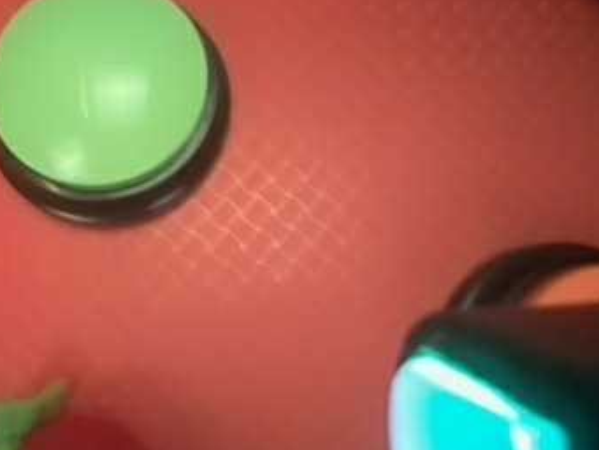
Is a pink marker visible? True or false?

False.

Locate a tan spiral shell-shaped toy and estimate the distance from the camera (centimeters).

Can't see any tan spiral shell-shaped toy.

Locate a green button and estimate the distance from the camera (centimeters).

(101, 83), 17 centimeters

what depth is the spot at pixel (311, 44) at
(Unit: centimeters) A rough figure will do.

22

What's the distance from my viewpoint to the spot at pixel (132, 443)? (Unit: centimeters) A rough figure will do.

17

